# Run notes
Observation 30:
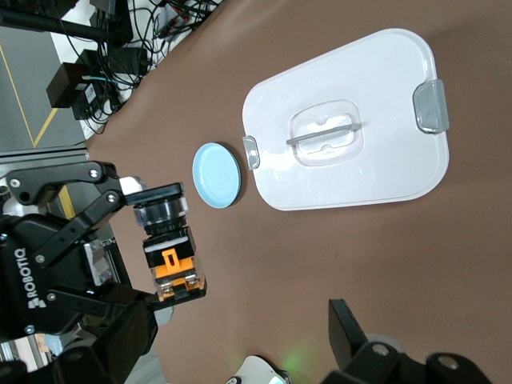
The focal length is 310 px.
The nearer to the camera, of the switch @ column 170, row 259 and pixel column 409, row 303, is the switch @ column 170, row 259.
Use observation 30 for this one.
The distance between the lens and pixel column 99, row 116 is 1.202 m.
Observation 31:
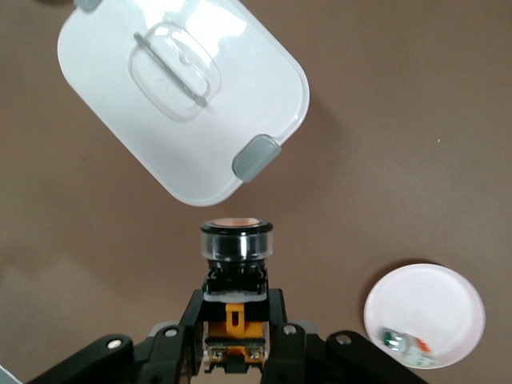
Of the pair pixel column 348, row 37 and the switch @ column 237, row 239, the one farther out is pixel column 348, row 37.
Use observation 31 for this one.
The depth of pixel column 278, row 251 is 0.561 m.
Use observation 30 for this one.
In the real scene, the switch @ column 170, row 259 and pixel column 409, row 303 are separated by 0.579 m, point to point.
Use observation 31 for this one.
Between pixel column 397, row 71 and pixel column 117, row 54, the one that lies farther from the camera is pixel column 397, row 71.
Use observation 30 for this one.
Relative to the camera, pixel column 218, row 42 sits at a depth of 0.787 m.
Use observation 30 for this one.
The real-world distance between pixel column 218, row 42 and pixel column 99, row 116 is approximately 0.670 m.
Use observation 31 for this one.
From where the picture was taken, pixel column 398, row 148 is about 0.510 m away.
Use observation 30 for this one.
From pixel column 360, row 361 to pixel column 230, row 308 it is 0.936 m.
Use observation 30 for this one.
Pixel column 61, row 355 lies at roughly 0.103 m from the camera.
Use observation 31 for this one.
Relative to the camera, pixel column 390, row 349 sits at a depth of 0.520 m.
